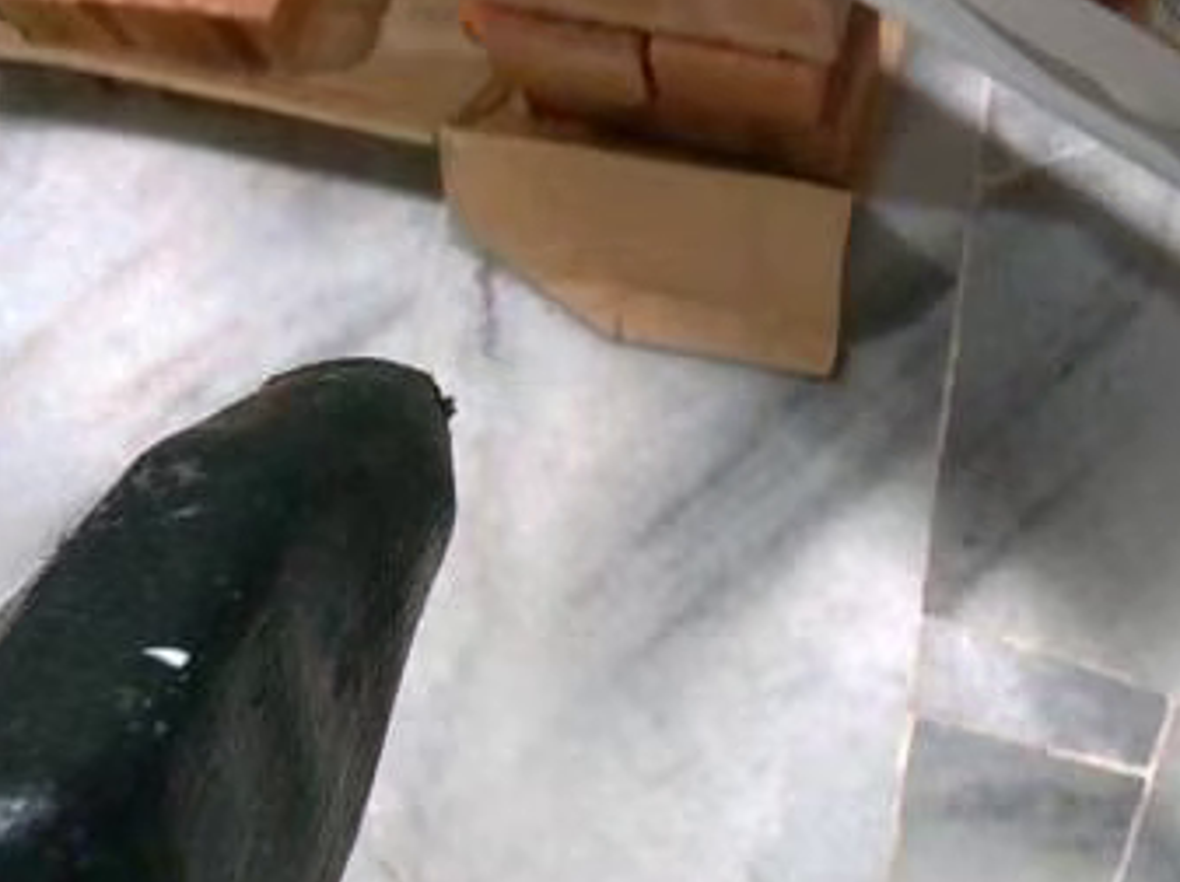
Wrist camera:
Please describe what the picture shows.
A dark, rounded-tipped object extends from the lower left over a grey and white marbled floor, with a flat brown piece and reddish-brown blocks near the top.
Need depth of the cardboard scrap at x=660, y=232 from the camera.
790 mm.
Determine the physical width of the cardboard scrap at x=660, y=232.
113 mm wide.
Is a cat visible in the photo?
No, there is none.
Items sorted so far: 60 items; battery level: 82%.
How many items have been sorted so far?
60 items.
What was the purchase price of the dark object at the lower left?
The photo cannot show that.
